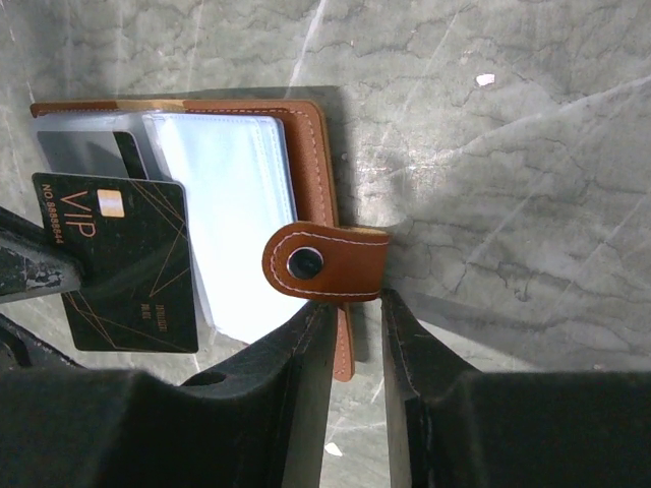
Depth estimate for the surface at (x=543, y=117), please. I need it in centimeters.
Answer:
Looks like 9.9 centimeters.
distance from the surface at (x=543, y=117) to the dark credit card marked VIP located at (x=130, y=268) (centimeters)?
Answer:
About 16.6 centimeters.
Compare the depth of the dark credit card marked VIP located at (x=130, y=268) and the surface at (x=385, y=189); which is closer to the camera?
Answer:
The surface at (x=385, y=189) sits closer.
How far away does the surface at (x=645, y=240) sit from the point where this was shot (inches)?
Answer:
I'd estimate 3.8 inches.
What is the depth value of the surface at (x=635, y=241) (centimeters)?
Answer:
About 9.9 centimeters from the camera.
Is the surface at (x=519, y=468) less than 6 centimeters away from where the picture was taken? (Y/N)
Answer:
Y.
